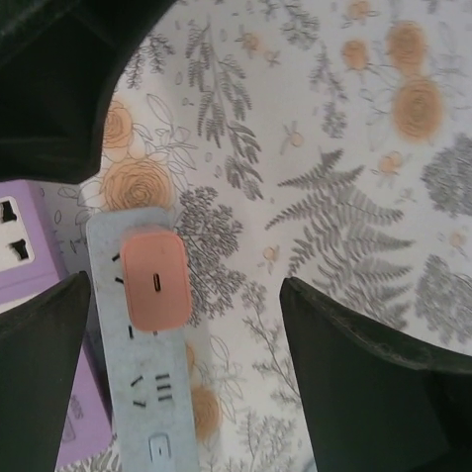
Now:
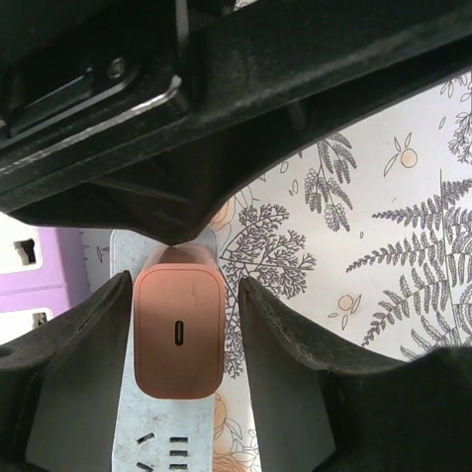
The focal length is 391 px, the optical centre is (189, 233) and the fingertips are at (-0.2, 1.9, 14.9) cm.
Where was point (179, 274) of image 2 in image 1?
[151, 240]
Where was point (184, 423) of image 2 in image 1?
[164, 362]
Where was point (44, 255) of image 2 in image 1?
[34, 251]
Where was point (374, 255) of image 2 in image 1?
[283, 214]
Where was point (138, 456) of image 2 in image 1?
[132, 397]
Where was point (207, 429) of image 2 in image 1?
[182, 364]
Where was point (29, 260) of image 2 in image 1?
[21, 257]
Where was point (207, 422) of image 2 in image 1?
[181, 358]
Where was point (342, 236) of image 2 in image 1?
[258, 203]
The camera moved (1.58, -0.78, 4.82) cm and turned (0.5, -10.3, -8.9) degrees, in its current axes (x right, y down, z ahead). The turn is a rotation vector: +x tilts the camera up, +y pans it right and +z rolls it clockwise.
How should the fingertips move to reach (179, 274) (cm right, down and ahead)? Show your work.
Match in image 1: (151, 240)
Lens distortion: small
With the camera's turn undone = (151, 240) rotated by (-0.5, 10.3, 8.9) degrees = (220, 243)
Shift in x = 220 - 179 = 41 px
Pixels from centre = 220 - 189 = 31 px
Depth = (focal length * move right - pixels from centre * move ahead) / shift = (391 * 1.58 - 31 * 4.82) / 41 = (617.78 - 149.42) / 41 = 468.36 / 41 = 11.4 cm
Right of the camera = (x - centre x) * depth / focal length = (179 - 189) * 11.4 / 391 = -0.3 cm
Down from the camera = (y - centre y) * depth / focal length = (274 - 233) * 11.4 / 391 = 1.2 cm
From the fingertips = (right, down, depth) - fingertips = (-0.3, 1.2, 11.4) - (-0.2, 1.9, 14.9) = (-0.1, -0.7, -3.5) cm
Is that point where the fingertips would close? no
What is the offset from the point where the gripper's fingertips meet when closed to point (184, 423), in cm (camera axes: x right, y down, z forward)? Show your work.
Match in image 1: (164, 362)
Lens distortion: small
With the camera's turn undone = (164, 362) rotated by (-0.5, 10.3, 8.9) degrees = (214, 366)
Shift in y = 366 - 423 = -57 px
Pixels from centre = 366 - 233 = 133 px
Depth = (focal length * move down - pixels from centre * move ahead) / shift = (391 * (-0.78) - 133 * 4.82) / (-57) = (-304.98 - 641.06) / (-57) = -946.04 / (-57) = 16.6 cm
Right of the camera = (x - centre x) * depth / focal length = (184 - 189) * 16.6 / 391 = -0.2 cm
Down from the camera = (y - centre y) * depth / focal length = (423 - 233) * 16.6 / 391 = 8.1 cm
From the fingertips = (right, down, depth) - fingertips = (-0.2, 8.1, 16.6) - (-0.2, 1.9, 14.9) = (0.0, 6.2, 1.7) cm
Is that point where the fingertips would close? no
